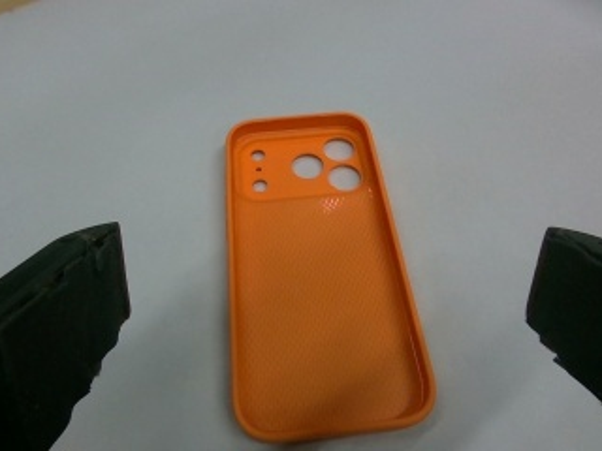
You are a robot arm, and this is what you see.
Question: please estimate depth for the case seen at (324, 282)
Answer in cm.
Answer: Roughly 18.2 cm.

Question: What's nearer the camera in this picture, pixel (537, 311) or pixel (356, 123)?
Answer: Pixel (537, 311).

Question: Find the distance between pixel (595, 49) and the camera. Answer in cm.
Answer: Roughly 26.7 cm.

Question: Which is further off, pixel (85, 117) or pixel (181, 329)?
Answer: Pixel (85, 117).

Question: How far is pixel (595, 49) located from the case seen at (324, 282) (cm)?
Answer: Roughly 24.3 cm.

